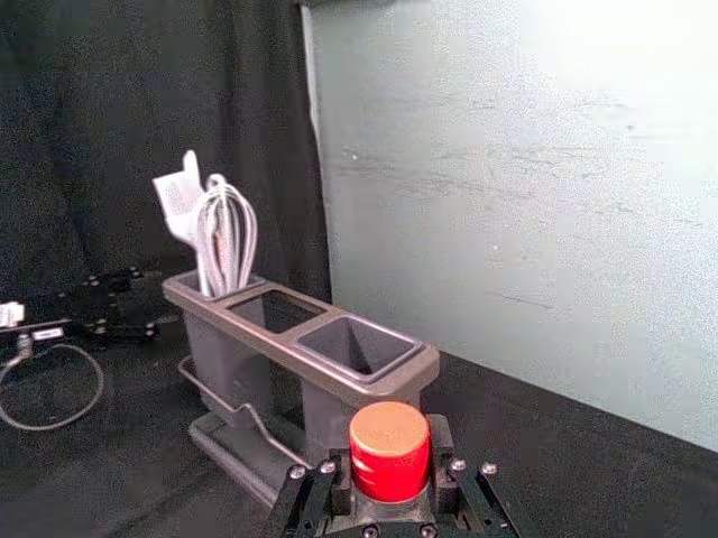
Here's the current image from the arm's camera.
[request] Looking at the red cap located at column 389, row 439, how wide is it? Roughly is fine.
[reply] about 1 in
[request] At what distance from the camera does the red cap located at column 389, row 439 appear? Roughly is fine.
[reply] about 5 in
